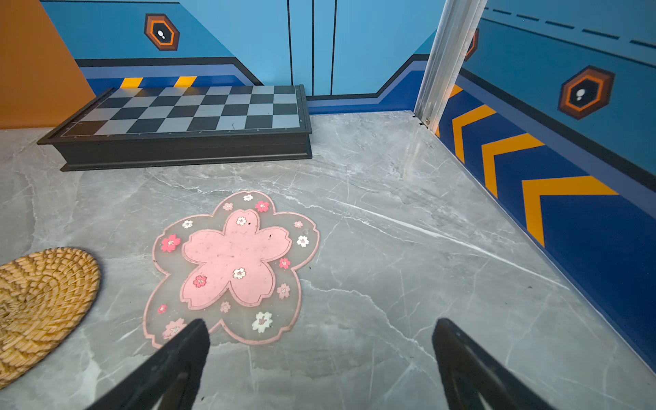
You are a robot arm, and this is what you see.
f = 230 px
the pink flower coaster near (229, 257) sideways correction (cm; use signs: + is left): 8.6
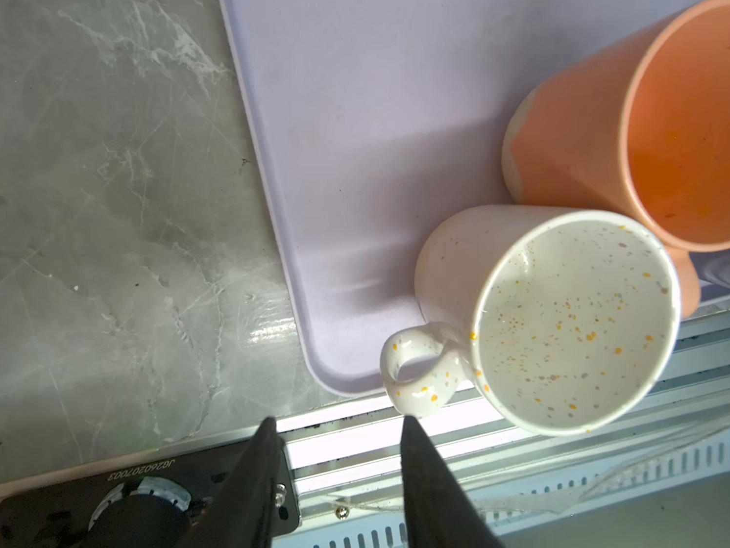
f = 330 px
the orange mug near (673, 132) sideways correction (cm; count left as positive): -17.8
